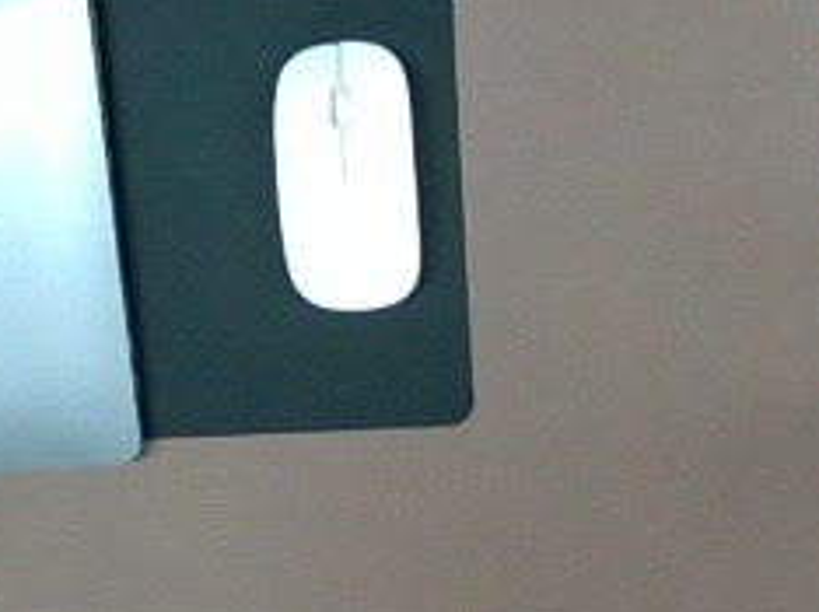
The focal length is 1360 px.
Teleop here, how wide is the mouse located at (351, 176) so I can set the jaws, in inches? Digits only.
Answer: 2.3
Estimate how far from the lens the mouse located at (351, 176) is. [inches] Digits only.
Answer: 22.8
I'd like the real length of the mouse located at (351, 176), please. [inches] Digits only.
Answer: 4.5
